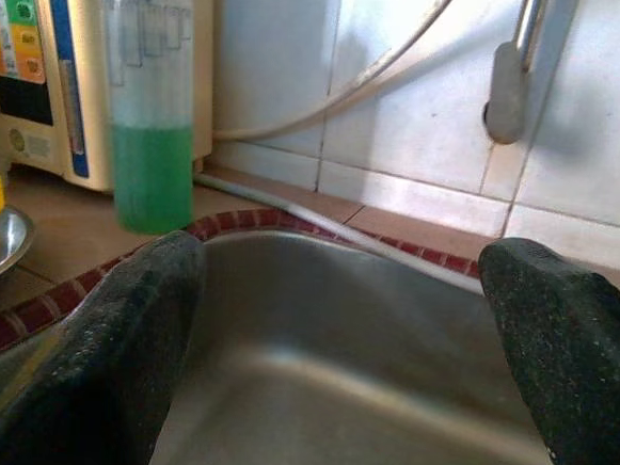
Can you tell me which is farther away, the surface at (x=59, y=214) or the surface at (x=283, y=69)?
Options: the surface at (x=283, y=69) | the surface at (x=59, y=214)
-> the surface at (x=283, y=69)
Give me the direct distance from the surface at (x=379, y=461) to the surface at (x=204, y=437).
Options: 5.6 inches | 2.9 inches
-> 5.6 inches
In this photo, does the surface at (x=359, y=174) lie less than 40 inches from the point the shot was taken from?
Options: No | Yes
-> Yes
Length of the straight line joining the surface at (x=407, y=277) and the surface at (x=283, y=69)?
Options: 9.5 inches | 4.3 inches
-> 9.5 inches
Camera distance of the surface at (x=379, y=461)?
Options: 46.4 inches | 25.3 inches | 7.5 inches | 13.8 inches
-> 13.8 inches
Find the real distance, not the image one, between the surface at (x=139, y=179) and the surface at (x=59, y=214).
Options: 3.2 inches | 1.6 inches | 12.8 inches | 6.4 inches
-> 3.2 inches
